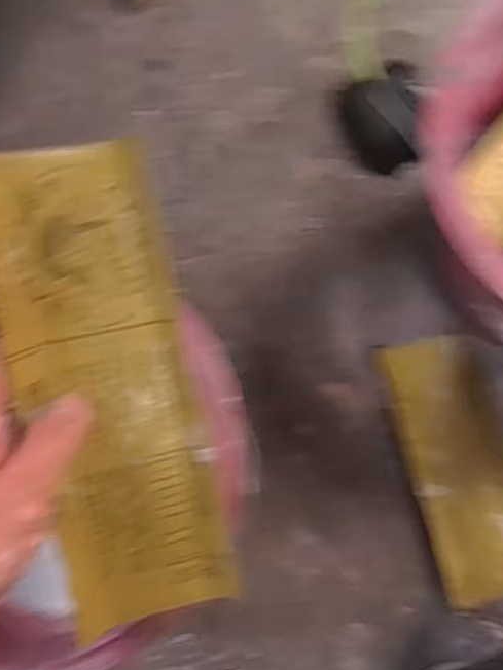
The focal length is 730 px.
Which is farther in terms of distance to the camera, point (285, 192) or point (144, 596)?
point (285, 192)

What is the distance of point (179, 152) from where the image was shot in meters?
0.725

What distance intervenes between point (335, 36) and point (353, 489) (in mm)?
436

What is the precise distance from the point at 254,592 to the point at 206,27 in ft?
1.822

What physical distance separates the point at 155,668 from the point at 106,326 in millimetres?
409

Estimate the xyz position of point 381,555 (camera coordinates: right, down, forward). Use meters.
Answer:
(0.111, 0.189, 0.615)

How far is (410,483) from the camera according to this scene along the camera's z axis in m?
0.623

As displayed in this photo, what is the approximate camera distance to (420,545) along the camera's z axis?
610 millimetres

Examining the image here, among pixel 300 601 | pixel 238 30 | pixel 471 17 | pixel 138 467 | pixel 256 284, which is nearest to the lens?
pixel 138 467

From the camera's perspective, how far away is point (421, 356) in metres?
0.647

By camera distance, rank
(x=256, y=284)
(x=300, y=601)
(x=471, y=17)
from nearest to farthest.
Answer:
(x=471, y=17)
(x=300, y=601)
(x=256, y=284)

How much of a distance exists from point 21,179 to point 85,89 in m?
0.489

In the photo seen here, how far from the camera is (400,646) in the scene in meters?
0.596

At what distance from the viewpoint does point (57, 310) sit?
1.086 ft

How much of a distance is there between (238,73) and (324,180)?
0.493 feet

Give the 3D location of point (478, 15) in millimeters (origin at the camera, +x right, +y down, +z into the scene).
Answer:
(148, -208, 483)

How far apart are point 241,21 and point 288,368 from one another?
363 millimetres

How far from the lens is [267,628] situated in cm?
61.9

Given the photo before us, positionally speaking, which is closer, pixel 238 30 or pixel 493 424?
pixel 493 424

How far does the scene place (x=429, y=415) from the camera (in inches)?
25.04

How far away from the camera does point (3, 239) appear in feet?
1.040

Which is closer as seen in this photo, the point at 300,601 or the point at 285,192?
the point at 300,601

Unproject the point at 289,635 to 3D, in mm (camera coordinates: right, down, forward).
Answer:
(33, 258, 616)
